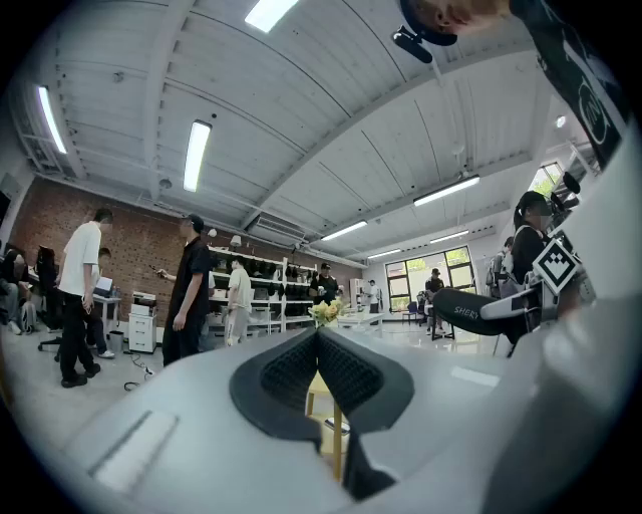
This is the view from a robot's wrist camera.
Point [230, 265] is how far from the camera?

8.6 feet

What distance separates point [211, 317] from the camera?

7.0 feet

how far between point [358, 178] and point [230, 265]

9.3 feet

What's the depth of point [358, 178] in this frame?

8.0 feet

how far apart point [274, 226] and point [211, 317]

7.5 feet

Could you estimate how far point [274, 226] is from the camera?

11.2 feet

